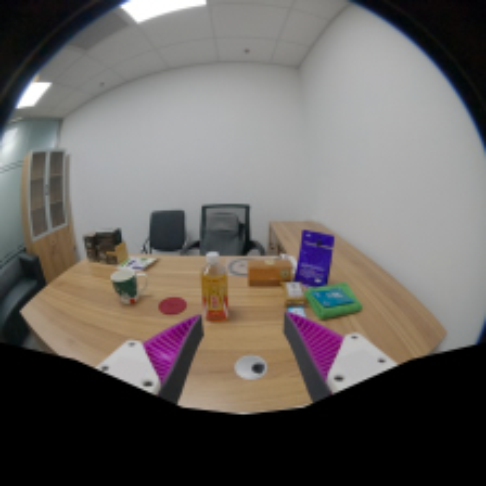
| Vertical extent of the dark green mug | 0.096 m |
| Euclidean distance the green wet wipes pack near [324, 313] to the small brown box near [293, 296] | 0.111 m |
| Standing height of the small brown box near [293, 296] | 0.037 m |
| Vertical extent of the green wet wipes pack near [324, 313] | 0.030 m |
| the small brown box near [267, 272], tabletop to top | 0.079 m |
